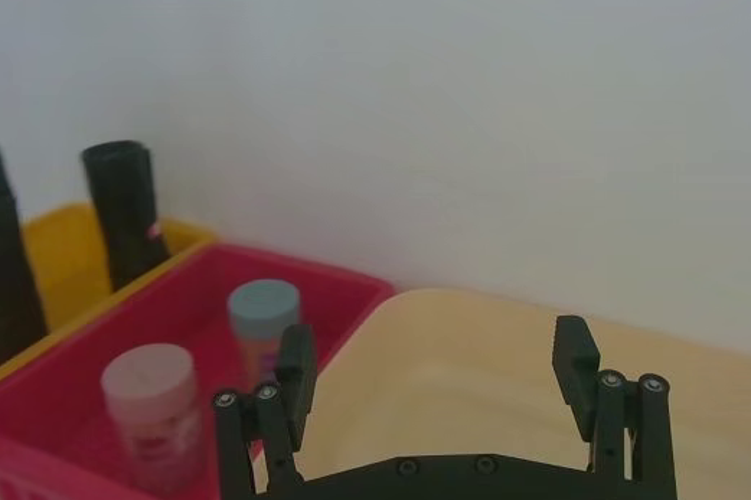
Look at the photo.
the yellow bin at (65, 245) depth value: 53.4 centimetres
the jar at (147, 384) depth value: 31.8 centimetres
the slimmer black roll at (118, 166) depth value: 42.1 centimetres
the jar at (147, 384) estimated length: 9.0 centimetres
